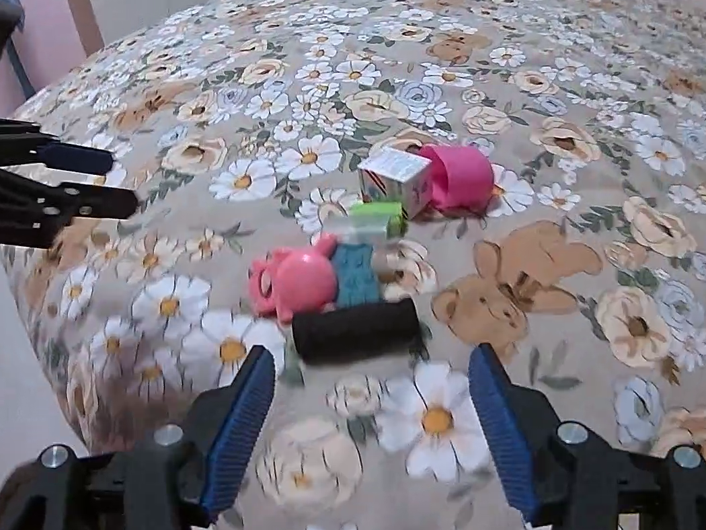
Q: Width across the pink cup, please. Report lengths in inches. Tell me briefly.
A: About 2.4 inches.
Q: Please check if the small printed carton's width goes beyond 6 inches.
A: Nope.
Q: How distant is the black foam roll at (x=372, y=328) from the small printed carton at (x=390, y=176) in inches? Tell me briefly.
A: Estimated: 5.8 inches.
Q: Could you figure out which of the small printed carton and the black foam roll is farther away? Answer in a sentence.
A: The small printed carton is deeper.
